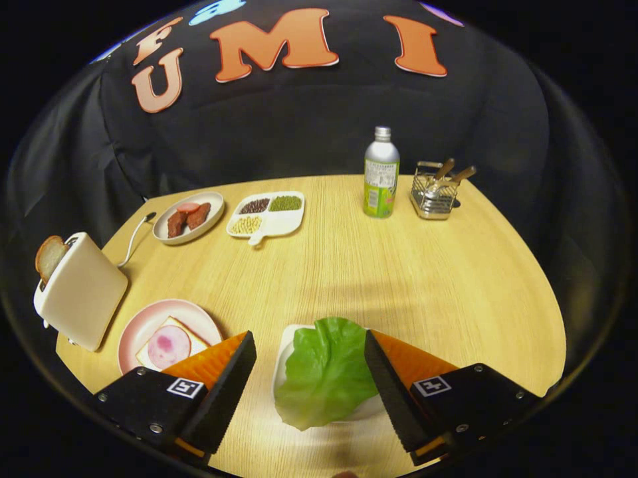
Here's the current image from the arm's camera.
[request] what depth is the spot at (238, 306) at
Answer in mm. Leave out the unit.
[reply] 289
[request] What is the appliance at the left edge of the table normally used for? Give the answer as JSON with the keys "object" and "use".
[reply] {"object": "toaster", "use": "toasting slices of bread"}
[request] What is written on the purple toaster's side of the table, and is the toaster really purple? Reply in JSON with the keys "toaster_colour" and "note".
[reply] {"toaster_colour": "white", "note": "The toaster is white or cream, not purple, and no writing can be made out on that side of the table."}
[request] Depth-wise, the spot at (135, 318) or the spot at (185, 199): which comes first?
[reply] spot at (135, 318)
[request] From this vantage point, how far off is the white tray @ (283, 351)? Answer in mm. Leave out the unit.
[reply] 226
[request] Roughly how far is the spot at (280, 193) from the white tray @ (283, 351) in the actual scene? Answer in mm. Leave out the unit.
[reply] 414
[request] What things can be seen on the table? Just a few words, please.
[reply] Toaster, plates of food, divided tray, bottle, wire basket, green leaf
